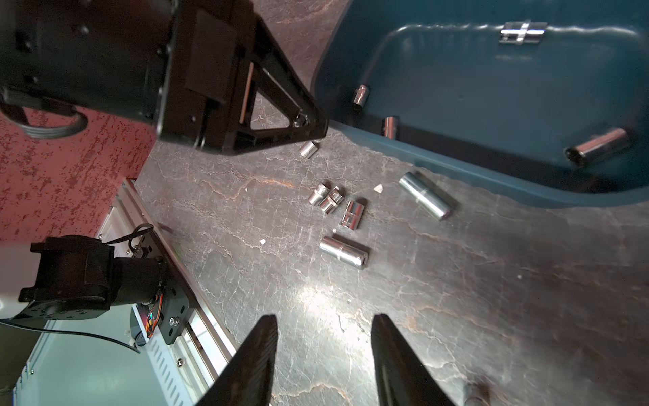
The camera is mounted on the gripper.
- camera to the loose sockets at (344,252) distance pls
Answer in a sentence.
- The distance between the camera and the loose sockets at (344,252) comes out to 22.1 cm.
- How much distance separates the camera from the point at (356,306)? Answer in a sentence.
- The point at (356,306) sits 21.9 cm from the camera.
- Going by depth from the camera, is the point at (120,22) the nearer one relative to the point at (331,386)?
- Yes.
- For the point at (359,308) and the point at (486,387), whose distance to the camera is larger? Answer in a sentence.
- Checking the point at (359,308) against the point at (486,387), the farther from the camera turns out to be the point at (359,308).
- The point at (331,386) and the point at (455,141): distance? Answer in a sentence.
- The real-world distance between the point at (331,386) and the point at (455,141) is approximately 24.0 cm.
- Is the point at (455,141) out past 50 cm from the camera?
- No.
